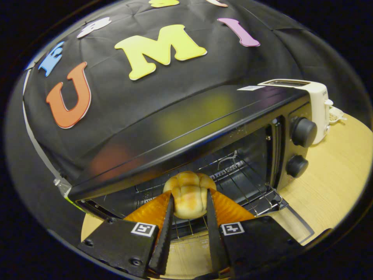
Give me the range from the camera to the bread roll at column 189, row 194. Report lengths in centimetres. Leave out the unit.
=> 11.8
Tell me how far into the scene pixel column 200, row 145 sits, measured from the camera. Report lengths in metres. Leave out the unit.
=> 0.080
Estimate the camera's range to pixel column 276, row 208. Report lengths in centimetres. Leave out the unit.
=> 13.0
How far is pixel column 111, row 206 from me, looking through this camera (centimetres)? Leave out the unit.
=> 14.1
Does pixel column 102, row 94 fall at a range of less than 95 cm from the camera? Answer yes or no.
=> yes
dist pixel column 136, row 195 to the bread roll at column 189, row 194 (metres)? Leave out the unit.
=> 0.177
